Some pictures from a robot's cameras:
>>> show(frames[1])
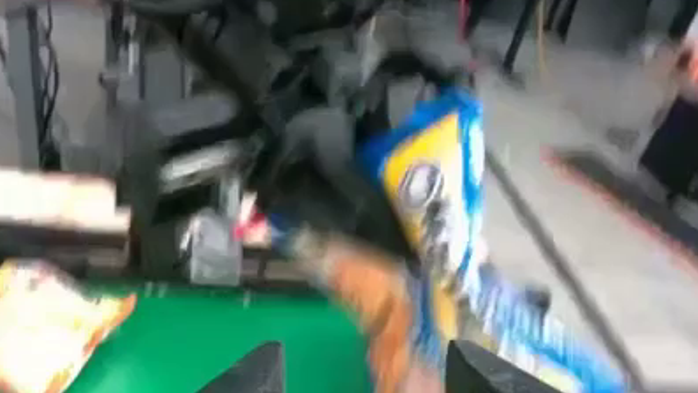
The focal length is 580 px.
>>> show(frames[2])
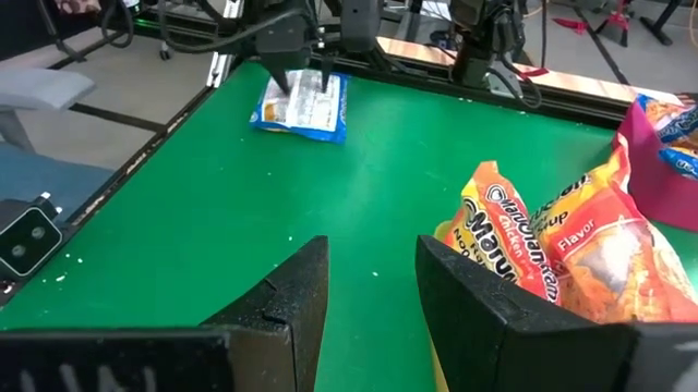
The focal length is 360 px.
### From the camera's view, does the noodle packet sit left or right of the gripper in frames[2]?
right

